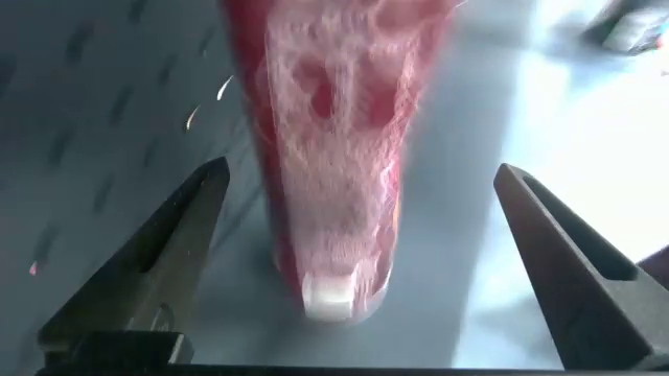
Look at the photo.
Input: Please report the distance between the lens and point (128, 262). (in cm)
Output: I'd say 8.0 cm.
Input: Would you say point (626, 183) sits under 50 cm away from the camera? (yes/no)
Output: yes
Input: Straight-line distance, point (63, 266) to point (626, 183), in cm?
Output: The distance is about 35.7 cm.
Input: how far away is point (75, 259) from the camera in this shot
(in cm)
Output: It's about 12.9 cm away.
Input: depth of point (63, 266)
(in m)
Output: Close to 0.125 m.
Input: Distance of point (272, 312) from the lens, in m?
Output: It's roughly 0.190 m from the lens.
